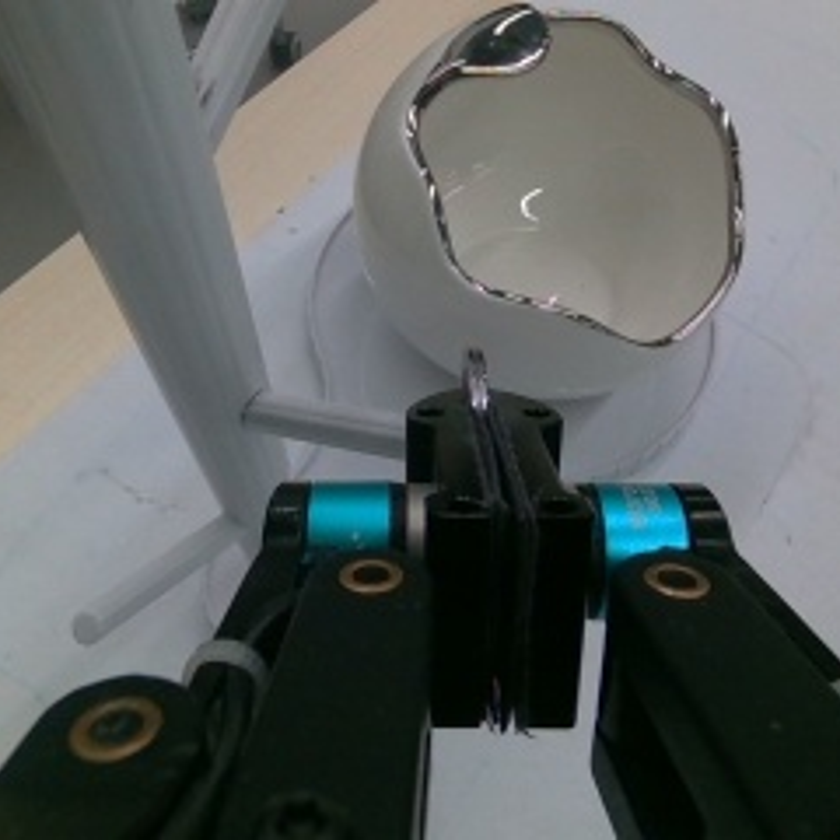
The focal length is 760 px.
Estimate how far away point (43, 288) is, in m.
0.343
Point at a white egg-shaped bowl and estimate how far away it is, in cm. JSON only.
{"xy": [547, 183], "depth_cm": 29.2}
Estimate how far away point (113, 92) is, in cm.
7.9
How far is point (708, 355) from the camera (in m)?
0.304
